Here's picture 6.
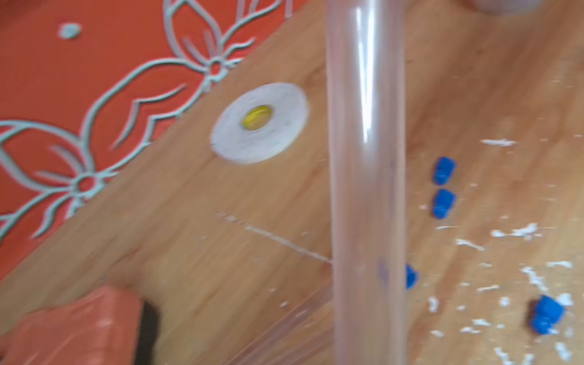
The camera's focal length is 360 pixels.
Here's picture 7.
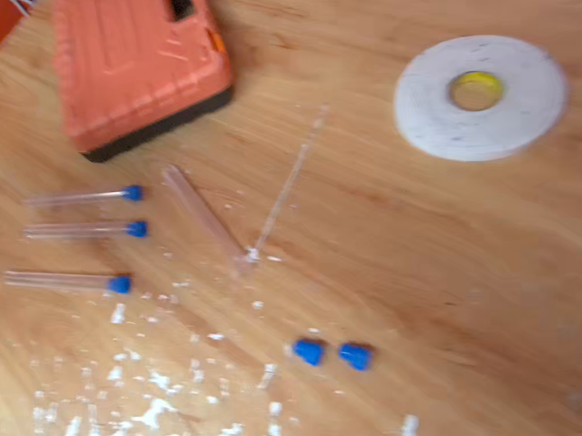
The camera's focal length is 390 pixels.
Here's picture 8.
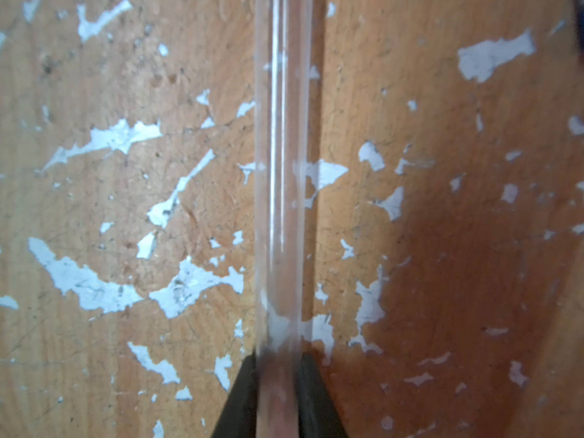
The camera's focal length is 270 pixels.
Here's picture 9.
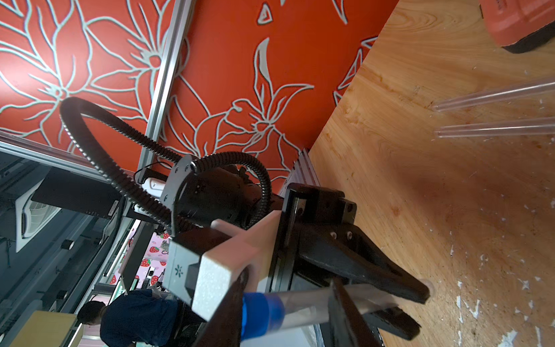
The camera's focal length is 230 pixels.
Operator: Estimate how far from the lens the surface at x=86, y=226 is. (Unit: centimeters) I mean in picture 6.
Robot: That's 49.5 centimetres.
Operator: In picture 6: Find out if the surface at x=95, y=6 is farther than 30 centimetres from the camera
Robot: Yep.
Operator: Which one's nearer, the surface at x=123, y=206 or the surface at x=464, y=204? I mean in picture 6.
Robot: That would be the surface at x=464, y=204.
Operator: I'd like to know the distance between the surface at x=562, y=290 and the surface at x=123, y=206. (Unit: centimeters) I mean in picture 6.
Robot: Best guess: 47.0 centimetres.
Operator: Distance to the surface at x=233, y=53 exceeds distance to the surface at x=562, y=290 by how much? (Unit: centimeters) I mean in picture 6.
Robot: Depth difference is 42.6 centimetres.
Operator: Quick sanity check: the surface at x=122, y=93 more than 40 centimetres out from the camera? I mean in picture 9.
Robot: Yep.
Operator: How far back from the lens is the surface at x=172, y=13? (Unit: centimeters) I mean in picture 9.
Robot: Looks like 49.0 centimetres.
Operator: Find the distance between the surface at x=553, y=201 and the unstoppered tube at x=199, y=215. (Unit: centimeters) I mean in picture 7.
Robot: The distance is about 28.5 centimetres.
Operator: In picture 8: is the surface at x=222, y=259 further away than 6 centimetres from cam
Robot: Yep.
